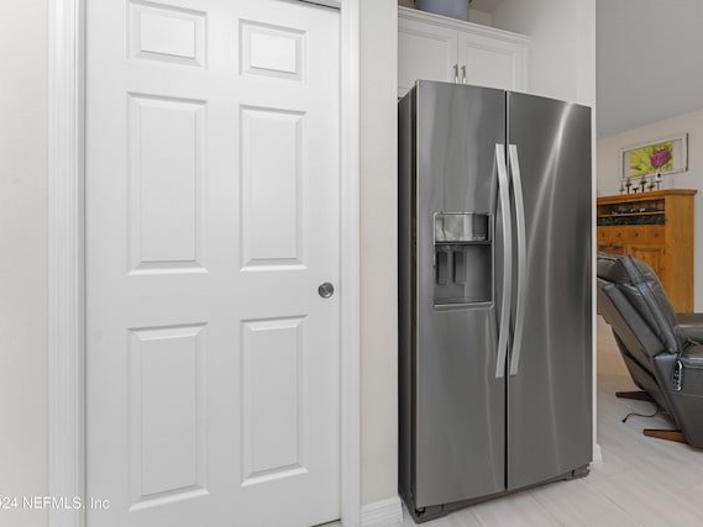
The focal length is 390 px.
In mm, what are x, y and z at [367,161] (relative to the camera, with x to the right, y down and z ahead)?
(68, -420, 1616)

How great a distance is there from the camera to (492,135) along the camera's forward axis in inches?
64.6

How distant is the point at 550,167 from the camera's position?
5.72ft

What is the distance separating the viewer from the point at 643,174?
5126mm

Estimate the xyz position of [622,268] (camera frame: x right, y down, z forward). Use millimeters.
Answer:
(1558, 28, 2201)

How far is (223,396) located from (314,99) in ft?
3.97

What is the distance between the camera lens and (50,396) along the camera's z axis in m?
1.27

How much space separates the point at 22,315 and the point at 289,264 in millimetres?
846

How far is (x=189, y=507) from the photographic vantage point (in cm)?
147

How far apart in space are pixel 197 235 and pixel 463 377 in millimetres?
1199

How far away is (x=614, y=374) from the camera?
331 centimetres

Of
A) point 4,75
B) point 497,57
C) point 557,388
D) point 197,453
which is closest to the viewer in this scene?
point 4,75

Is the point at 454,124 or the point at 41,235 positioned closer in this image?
the point at 41,235

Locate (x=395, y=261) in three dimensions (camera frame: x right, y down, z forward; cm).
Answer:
(19, -1, 167)

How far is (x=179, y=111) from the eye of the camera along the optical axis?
1438 mm

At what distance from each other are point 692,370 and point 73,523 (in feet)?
9.26

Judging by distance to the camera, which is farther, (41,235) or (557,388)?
(557,388)

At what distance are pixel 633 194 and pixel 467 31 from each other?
403 cm

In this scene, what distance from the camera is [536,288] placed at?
5.66ft

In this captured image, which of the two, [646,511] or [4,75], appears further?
[646,511]

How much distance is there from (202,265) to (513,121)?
4.61ft

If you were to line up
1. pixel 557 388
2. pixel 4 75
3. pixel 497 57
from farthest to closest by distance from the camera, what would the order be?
pixel 497 57 > pixel 557 388 > pixel 4 75

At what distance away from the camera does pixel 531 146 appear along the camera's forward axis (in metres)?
1.71
